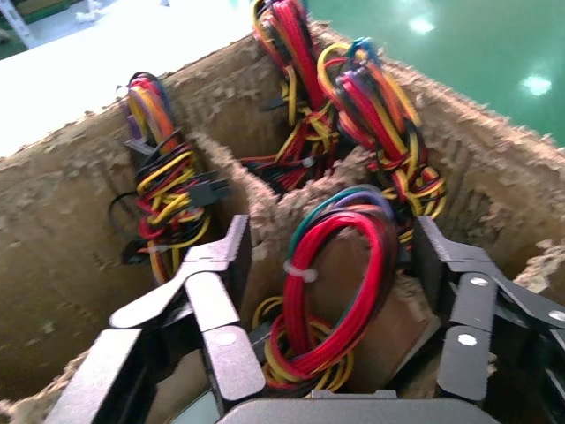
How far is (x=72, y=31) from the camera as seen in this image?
1.326m

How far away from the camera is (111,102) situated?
20.4cm

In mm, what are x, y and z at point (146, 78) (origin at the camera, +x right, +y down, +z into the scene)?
(-65, -64, 189)

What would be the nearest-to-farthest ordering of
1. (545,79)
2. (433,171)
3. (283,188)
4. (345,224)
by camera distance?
(345,224) → (433,171) → (283,188) → (545,79)

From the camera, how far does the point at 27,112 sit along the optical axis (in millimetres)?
658

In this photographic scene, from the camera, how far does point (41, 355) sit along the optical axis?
0.244 m

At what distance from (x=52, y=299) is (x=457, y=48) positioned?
81.99 inches

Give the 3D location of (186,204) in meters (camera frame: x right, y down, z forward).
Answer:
(-0.045, -0.003, 0.186)

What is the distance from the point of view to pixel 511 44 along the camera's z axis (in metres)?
1.823

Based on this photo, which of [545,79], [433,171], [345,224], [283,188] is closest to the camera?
[345,224]

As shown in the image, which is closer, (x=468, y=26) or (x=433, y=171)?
(x=433, y=171)

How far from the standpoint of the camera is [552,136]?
1445mm

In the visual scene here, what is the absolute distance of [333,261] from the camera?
0.170 meters

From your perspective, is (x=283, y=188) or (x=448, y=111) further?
(x=283, y=188)

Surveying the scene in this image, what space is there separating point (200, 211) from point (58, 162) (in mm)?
72

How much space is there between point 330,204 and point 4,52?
2394 mm

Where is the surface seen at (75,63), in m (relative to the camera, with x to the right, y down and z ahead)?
(-0.378, -0.273, 0.730)

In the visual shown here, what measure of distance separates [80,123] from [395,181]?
15.8 centimetres

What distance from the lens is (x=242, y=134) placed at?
0.252 m

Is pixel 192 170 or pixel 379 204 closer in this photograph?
pixel 379 204

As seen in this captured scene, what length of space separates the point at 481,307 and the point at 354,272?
0.073m

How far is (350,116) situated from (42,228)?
0.543 feet

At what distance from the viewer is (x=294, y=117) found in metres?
0.226
